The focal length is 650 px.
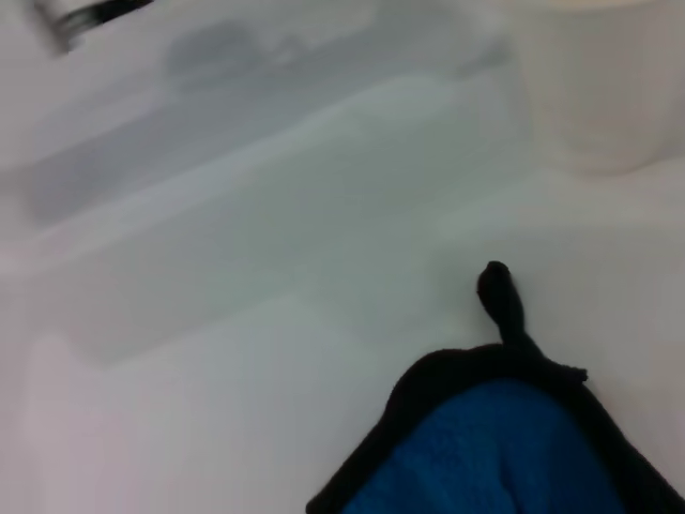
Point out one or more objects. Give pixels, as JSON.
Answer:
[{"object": "rag", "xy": [504, 450]}]

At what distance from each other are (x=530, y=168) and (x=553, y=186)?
0.041ft

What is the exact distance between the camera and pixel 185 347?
0.262 m

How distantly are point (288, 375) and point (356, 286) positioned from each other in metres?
0.042

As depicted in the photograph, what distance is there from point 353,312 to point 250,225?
6.6 cm

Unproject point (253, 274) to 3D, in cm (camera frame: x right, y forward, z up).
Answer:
(-4.0, 26.7, -0.7)

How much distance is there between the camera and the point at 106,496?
0.239 meters

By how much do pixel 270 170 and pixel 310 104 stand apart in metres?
0.043

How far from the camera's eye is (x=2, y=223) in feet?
1.055

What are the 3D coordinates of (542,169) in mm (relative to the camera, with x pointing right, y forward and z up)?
(76, 257, 35)

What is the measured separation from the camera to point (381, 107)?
300mm

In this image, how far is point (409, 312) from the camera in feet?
0.782

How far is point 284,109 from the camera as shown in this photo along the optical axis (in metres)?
0.314

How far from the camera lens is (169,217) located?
294 mm

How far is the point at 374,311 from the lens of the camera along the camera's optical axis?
241mm
